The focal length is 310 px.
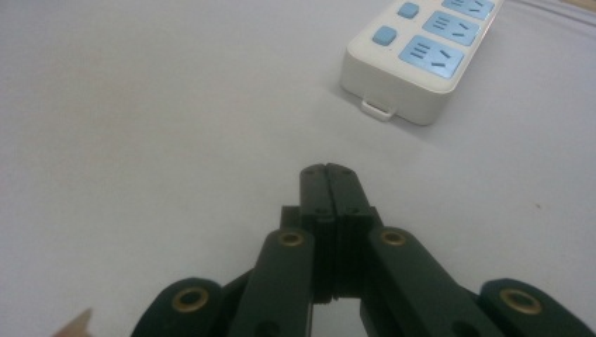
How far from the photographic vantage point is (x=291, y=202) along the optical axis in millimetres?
158

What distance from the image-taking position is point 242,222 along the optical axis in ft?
0.490

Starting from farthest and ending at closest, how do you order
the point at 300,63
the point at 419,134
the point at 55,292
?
the point at 300,63
the point at 419,134
the point at 55,292

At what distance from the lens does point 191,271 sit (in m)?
0.134

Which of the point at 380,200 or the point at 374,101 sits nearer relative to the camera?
the point at 380,200

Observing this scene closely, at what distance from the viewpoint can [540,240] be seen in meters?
0.156

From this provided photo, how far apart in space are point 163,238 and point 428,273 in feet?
0.396

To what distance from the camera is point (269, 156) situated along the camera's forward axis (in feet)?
0.568

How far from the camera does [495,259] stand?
0.148 metres

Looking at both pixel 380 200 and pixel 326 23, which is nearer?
pixel 380 200

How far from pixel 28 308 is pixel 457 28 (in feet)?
0.924

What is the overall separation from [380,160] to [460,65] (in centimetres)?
7.8

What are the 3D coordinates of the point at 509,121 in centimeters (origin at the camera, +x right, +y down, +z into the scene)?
(14.5, -3.3, 20.7)

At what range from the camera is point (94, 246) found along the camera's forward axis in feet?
0.450

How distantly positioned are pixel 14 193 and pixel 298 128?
5.88 inches

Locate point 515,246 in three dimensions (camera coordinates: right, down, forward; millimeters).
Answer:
(111, 39, 153)

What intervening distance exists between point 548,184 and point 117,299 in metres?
0.233

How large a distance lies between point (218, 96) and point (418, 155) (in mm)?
130

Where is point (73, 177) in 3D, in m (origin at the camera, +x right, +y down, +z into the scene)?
(-0.115, 0.004, 0.156)

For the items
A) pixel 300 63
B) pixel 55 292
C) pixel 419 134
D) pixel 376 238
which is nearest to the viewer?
pixel 376 238

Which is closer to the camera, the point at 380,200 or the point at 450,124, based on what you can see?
the point at 380,200

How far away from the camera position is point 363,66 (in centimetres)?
18.6

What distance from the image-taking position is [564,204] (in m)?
0.171
